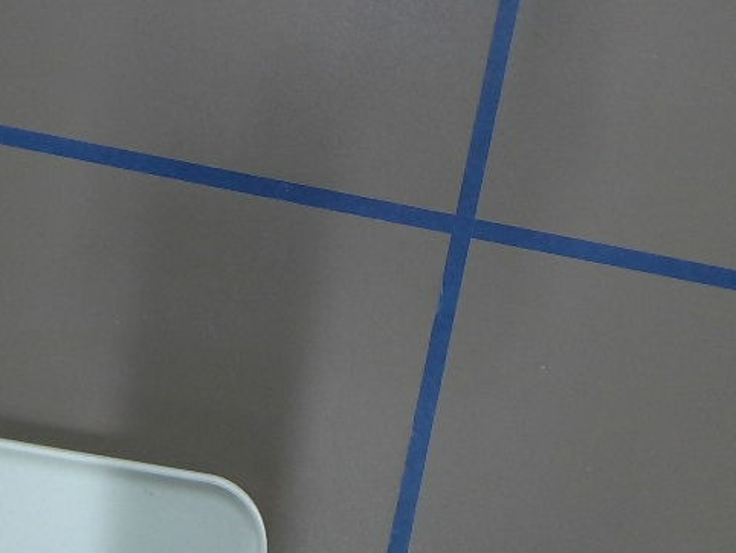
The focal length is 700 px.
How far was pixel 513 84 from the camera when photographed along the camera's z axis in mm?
364

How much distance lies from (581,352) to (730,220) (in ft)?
0.331

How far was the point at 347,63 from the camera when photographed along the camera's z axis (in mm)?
362

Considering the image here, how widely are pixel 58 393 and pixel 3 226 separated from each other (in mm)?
93

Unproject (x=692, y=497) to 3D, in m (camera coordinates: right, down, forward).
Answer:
(0.163, 0.111, 0.373)

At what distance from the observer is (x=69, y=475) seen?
14.23 inches

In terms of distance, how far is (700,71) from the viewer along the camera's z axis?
0.366m

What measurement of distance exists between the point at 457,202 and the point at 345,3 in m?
0.119

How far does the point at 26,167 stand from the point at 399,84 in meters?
0.201

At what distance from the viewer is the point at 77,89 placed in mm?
358

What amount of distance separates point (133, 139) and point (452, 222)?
0.565 ft

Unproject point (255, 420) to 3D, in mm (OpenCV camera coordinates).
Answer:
(-58, 75, 366)

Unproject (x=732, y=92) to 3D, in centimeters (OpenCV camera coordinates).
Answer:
(18.5, -9.4, 36.7)

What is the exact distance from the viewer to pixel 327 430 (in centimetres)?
36.8

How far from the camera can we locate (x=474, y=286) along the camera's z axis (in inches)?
14.45

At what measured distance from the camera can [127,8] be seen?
35.8cm

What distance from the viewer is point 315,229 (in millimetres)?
364

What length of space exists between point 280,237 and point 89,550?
7.47 inches
